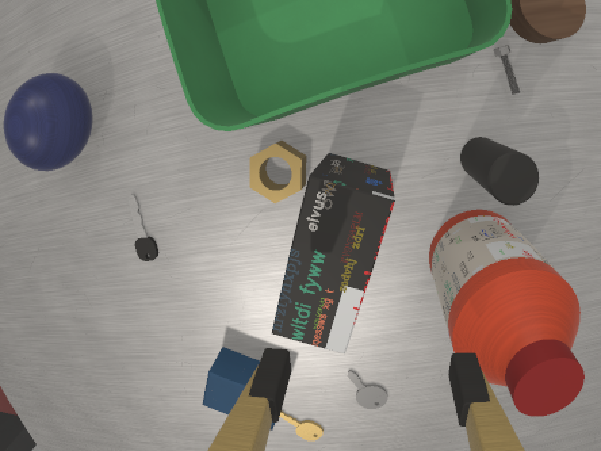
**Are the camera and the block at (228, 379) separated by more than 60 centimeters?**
Nope

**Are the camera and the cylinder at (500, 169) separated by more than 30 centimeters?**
Nope

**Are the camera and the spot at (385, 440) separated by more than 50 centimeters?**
Nope

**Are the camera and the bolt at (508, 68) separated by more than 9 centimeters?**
Yep

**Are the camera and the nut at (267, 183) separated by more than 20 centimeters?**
Yep

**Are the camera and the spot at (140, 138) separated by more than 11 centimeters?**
Yep

